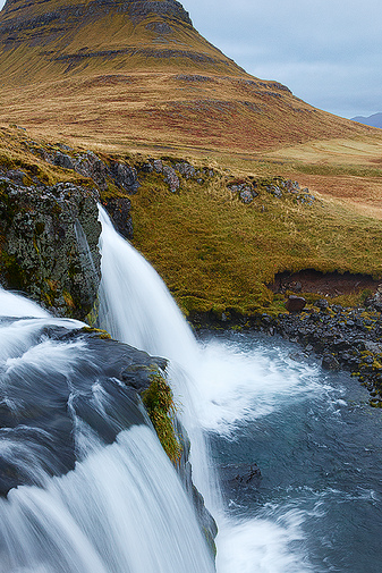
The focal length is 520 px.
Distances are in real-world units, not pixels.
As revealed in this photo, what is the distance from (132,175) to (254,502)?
36325 millimetres

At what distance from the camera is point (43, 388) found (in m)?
11.9

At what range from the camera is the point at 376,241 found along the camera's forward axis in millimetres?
41428

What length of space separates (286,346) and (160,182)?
2572 centimetres

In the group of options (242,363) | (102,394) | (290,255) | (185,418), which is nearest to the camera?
(102,394)

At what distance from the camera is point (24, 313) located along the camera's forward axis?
17.1 m

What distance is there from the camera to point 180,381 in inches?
788

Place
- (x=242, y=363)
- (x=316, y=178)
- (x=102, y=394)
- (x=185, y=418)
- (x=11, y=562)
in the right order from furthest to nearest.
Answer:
1. (x=316, y=178)
2. (x=242, y=363)
3. (x=185, y=418)
4. (x=102, y=394)
5. (x=11, y=562)

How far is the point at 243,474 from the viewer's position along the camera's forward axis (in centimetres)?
1786

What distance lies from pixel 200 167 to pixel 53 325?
136 feet

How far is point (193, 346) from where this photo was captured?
29.4m

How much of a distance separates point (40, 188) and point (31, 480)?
55.9ft

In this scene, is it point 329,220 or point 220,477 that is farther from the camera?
point 329,220

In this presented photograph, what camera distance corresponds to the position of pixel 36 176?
29.7 m

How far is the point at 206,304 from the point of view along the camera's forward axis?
3461cm

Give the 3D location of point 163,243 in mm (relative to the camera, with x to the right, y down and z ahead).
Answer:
(-2119, -3060, 41730)

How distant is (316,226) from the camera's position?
147 feet

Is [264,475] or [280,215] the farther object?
[280,215]

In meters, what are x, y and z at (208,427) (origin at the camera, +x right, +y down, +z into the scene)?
(0.72, 6.03, 21.34)

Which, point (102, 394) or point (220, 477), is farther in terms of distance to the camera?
point (220, 477)

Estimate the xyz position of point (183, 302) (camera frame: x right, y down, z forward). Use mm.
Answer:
(-527, 1225, 34651)

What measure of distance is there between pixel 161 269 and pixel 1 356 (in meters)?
25.6

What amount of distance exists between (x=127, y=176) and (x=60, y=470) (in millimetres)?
40250
